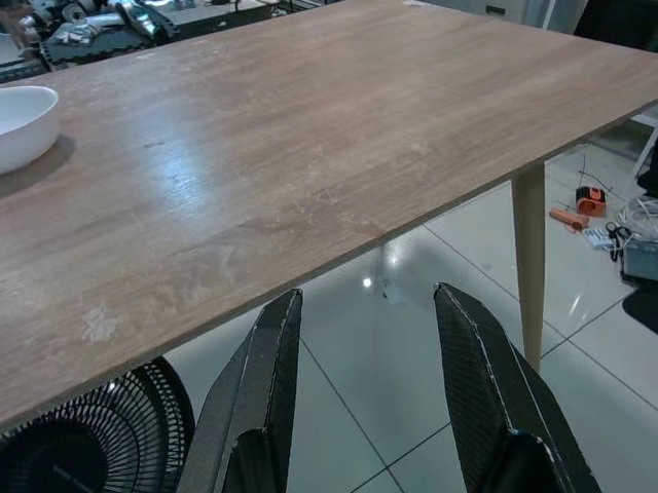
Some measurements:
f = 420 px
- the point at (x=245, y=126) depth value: 452 millimetres
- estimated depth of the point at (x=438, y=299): 106 millimetres
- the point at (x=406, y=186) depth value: 339 millimetres
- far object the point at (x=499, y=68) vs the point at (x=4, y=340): The point at (x=499, y=68)
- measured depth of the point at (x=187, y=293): 273 millimetres
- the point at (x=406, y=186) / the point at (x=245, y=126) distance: 207 millimetres
